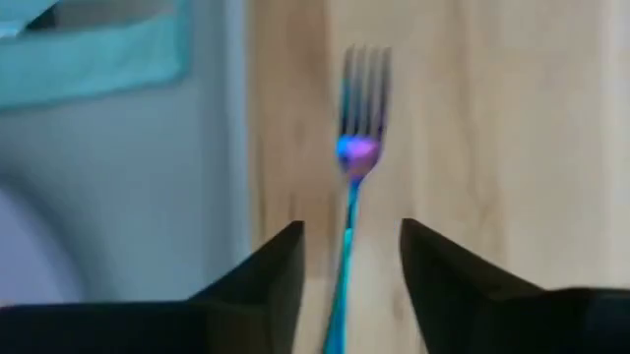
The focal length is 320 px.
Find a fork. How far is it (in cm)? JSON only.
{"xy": [366, 62], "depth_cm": 17.7}
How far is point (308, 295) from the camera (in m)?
0.182
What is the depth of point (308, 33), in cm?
18.3
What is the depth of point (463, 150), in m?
0.167
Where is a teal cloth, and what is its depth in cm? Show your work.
Pixel: (60, 65)
Endpoints: (87, 31), (101, 93)
Span in pixels = sqrt((101 - 87)**2 + (93 - 31)**2) = 64 px
Physical span ~ 4.2 cm
Distance from the camera = focal length * physical span / span in pixels = 320 * 4.2 / 64 = 21.0 cm
